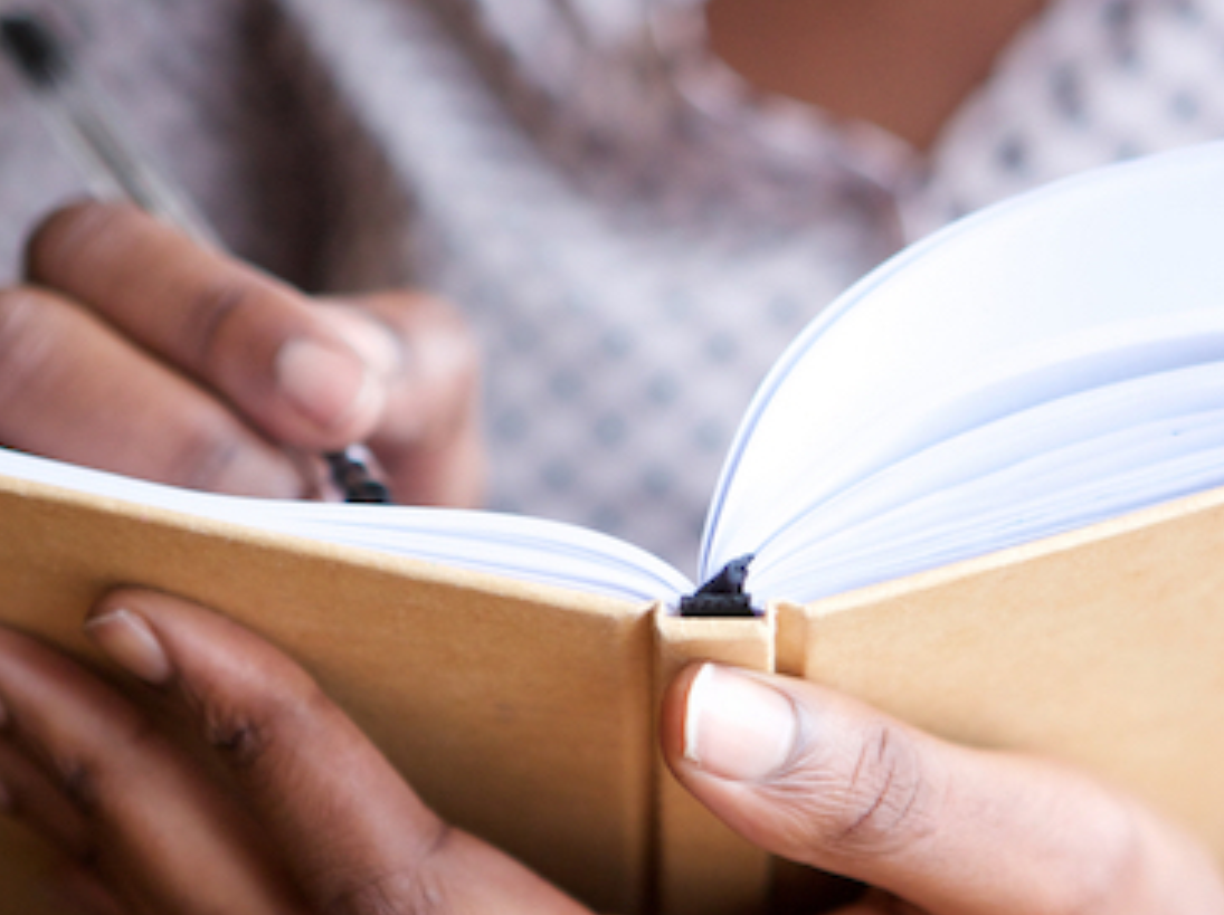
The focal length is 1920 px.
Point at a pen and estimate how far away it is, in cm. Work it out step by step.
Position in the image: (132, 179)
Endpoints: (5, 15), (383, 501)
Apparent size = √((383 − 5)² + (501 − 15)²) = 616 px
True size ≈ 10.2 cm
Depth = focal length × true size ÷ apparent size = 1920 × 10.2 ÷ 616 = 31.8 cm
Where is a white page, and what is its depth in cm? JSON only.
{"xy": [259, 514], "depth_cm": 19.7}
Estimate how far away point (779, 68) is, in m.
0.445
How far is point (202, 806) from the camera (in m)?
0.234
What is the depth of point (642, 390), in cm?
43.0
